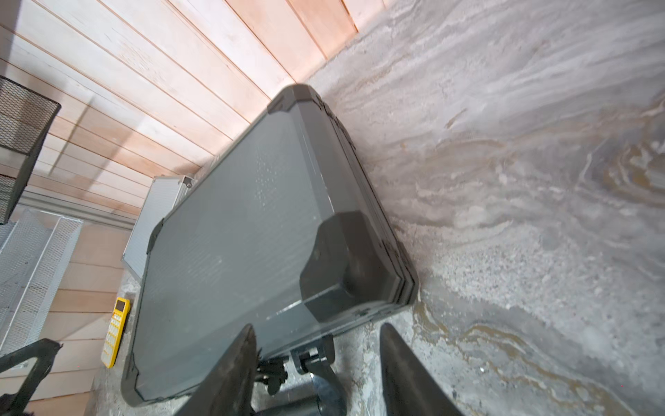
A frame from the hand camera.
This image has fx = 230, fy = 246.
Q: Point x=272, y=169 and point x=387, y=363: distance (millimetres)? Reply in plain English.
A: The direct distance between point x=272, y=169 and point x=387, y=363 works out to 164 mm.
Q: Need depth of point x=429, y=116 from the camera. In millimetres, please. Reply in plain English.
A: The estimated depth of point x=429, y=116 from the camera is 244 mm.
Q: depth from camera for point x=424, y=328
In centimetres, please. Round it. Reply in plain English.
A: The distance from the camera to point x=424, y=328 is 19 cm.
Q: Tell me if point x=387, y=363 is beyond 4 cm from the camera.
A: yes
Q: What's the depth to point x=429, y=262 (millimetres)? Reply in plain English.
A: The z-distance from the camera to point x=429, y=262 is 203 mm.
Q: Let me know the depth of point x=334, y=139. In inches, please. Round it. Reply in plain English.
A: From the lens, point x=334, y=139 is about 8 in away.
